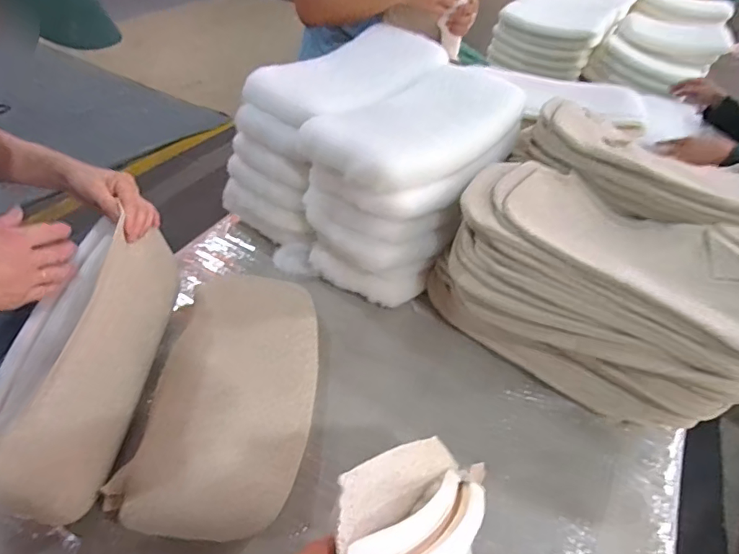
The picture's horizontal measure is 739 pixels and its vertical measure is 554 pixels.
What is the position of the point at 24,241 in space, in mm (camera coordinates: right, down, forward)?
(-373, -38, 519)

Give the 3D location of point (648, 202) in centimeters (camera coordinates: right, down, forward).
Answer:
(47.5, -12.6, 81.8)

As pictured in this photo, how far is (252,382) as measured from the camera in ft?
2.407

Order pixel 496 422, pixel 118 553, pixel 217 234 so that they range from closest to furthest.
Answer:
1. pixel 118 553
2. pixel 496 422
3. pixel 217 234

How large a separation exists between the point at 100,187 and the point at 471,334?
64.5cm

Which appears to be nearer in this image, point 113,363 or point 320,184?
point 113,363

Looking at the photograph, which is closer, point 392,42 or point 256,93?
point 256,93

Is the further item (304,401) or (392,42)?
(392,42)

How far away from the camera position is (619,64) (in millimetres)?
2018

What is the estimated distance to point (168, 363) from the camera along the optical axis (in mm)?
784

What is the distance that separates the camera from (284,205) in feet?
3.025

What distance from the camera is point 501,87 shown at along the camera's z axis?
0.943 metres

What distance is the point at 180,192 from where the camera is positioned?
228.1 centimetres

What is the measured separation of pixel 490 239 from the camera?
2.416 ft

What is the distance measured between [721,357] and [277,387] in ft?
2.032

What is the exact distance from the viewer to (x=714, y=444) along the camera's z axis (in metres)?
1.613

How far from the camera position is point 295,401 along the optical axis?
0.726 m

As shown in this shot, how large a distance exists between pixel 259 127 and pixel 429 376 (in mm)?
542

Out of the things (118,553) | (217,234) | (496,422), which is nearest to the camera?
(118,553)

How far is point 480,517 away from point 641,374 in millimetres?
356

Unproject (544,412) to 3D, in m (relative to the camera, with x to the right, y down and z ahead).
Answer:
(0.301, 0.233, 0.826)

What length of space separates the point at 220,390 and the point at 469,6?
1.016 meters

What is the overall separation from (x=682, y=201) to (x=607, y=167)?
0.130 metres
